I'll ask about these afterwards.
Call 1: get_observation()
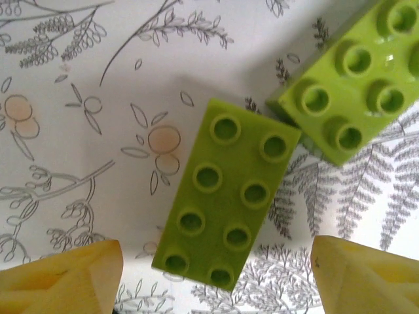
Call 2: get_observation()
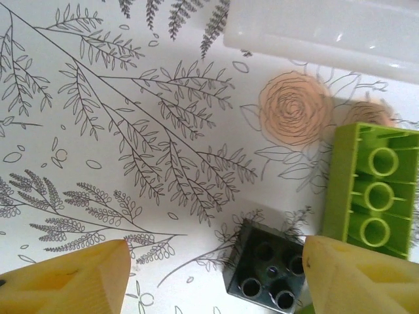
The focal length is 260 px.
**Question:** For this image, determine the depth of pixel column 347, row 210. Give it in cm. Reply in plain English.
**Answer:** It's roughly 11.1 cm from the lens.

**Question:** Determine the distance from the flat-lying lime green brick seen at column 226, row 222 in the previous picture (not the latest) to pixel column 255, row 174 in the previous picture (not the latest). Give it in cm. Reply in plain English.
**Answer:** The distance is about 1.9 cm.

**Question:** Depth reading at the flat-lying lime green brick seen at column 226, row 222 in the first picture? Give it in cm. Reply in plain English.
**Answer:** It's about 8.6 cm away.

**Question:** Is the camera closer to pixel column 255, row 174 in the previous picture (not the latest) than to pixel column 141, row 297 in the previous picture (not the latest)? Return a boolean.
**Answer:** True

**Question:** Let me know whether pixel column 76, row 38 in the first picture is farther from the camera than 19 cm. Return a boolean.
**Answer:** False

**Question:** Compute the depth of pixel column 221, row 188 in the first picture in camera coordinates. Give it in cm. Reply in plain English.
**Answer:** Estimated at 8.3 cm.

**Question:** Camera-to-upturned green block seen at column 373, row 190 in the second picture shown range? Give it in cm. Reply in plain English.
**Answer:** Maybe 11.9 cm.

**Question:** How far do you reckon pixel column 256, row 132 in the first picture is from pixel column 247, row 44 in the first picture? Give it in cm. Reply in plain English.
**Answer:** Around 3.7 cm.

